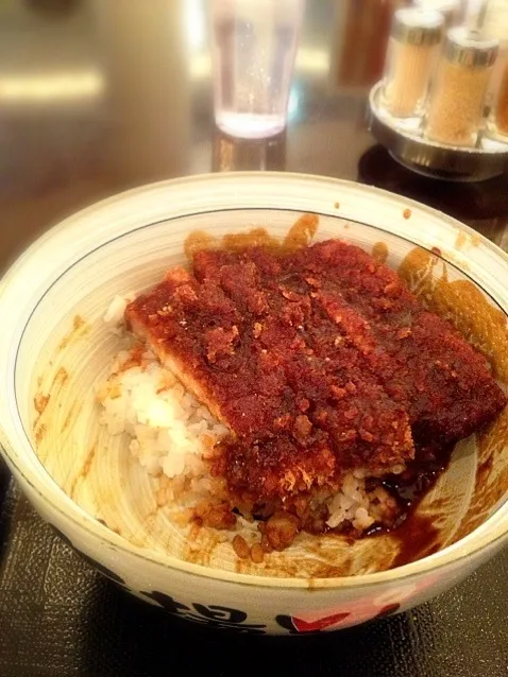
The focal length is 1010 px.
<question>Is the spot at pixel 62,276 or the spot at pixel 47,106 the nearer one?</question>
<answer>the spot at pixel 62,276</answer>
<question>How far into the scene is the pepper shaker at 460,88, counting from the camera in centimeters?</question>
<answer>72.1 cm</answer>
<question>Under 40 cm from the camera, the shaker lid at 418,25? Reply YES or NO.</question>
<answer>NO</answer>
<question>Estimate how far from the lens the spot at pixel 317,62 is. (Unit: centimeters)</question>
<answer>88.9 cm</answer>
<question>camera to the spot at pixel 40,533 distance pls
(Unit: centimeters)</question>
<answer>54.6 cm</answer>
